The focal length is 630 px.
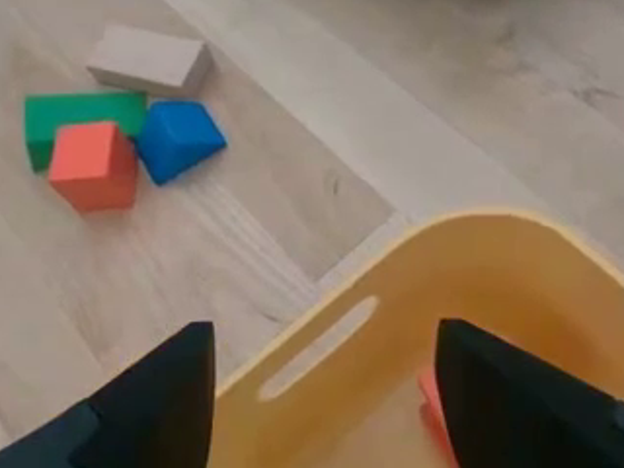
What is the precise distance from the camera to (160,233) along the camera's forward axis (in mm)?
289

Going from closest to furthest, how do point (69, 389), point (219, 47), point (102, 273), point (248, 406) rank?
point (248, 406) → point (69, 389) → point (102, 273) → point (219, 47)

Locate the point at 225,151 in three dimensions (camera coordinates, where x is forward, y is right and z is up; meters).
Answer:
(0.301, -0.042, 0.040)

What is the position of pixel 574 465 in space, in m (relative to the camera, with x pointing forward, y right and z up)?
(0.068, 0.027, -0.024)

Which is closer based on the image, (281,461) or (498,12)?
(281,461)

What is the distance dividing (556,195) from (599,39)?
8.2 cm

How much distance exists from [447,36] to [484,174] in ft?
0.253

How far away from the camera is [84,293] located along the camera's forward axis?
0.282 metres

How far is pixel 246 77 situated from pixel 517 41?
13.0 centimetres

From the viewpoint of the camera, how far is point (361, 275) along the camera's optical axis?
0.179 meters

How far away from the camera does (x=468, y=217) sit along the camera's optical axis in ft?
0.595

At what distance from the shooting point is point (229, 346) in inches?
10.29

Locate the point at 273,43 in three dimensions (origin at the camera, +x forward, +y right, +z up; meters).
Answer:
(0.323, -0.020, 0.097)

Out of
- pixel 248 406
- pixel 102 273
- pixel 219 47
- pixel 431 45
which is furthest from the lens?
pixel 219 47

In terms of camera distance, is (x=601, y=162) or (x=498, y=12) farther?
(x=498, y=12)

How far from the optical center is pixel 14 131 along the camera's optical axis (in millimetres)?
329

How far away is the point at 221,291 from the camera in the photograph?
272mm

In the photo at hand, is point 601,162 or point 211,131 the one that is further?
point 211,131

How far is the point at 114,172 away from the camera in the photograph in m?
0.277

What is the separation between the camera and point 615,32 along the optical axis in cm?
29.3

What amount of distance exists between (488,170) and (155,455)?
0.763ft

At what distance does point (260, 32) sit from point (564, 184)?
16.7 centimetres

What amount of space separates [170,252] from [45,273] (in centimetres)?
6.3
